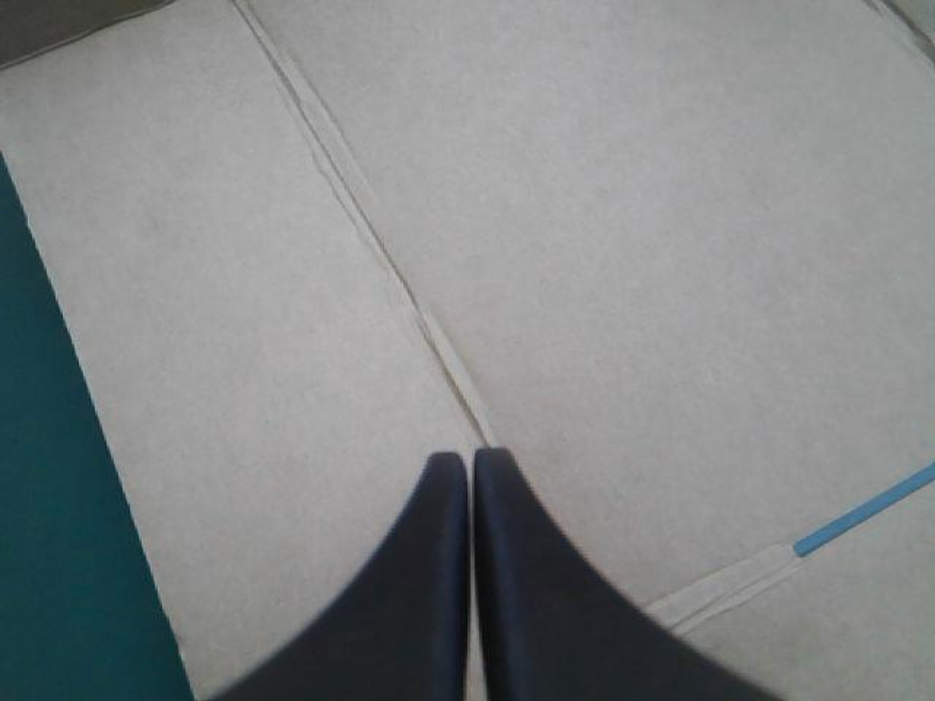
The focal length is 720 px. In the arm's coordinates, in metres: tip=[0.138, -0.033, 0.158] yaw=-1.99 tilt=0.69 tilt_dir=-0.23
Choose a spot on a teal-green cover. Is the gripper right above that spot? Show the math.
Teal-green cover: at (66, 602)
Where the gripper would land: (522, 520)
Error right in the picture ≈ -0.143 m
Error up in the picture ≈ -0.020 m
Picture right, in the arm's axes = (cos(yaw), sin(yaw)) = (cos(-1.99), sin(-1.99)) = (-0.407, -0.913)
Picture up, in the arm's axes = (-sin(yaw), cos(yaw)) = (0.913, -0.407)
Move = error right × picture right + error up × picture up = -0.143 × (-0.407, -0.913) + (-0.020) × (0.913, -0.407) = (0.040, 0.139) m
Goal = tip + move = (0.138, -0.033) + (0.040, 0.139) = (0.178, 0.106) m
Length of the move = √(0.040² + 0.139²) = 0.145 m
Lined up (within 0.02 m)? 0.145 ≥ 0.02, so no
